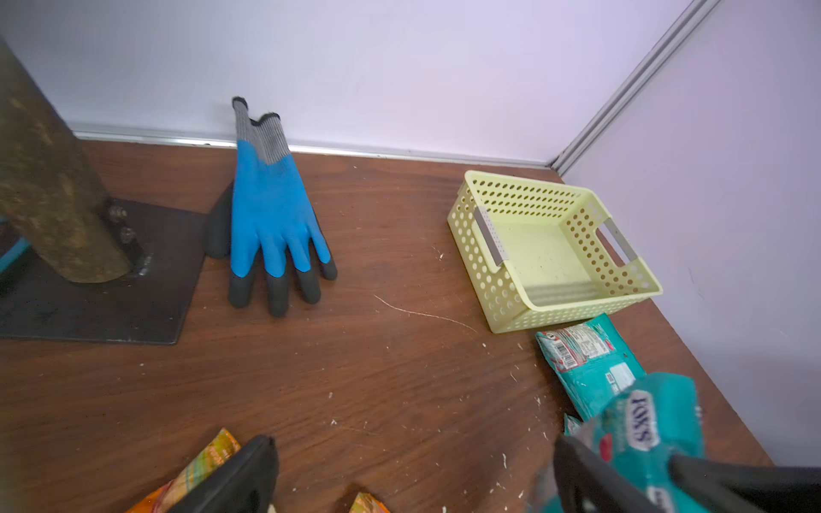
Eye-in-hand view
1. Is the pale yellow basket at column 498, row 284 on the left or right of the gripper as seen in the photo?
right
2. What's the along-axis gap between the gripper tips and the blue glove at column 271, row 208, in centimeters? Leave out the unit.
26.3
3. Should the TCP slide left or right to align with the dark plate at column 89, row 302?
left
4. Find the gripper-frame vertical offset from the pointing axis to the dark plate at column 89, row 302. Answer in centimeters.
3.7 down
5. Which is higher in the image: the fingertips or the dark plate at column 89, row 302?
the dark plate at column 89, row 302
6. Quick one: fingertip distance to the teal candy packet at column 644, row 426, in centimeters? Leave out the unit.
15.1
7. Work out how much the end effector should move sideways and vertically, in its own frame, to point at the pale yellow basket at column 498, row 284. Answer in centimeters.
10.9 to the right; 8.0 down
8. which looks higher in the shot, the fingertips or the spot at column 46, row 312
the spot at column 46, row 312
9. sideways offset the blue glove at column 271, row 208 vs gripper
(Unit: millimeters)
158 to the left
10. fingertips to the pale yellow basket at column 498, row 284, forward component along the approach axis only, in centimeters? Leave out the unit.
25.4
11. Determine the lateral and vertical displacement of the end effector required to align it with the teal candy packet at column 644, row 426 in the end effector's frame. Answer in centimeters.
13.3 to the right; 5.5 down
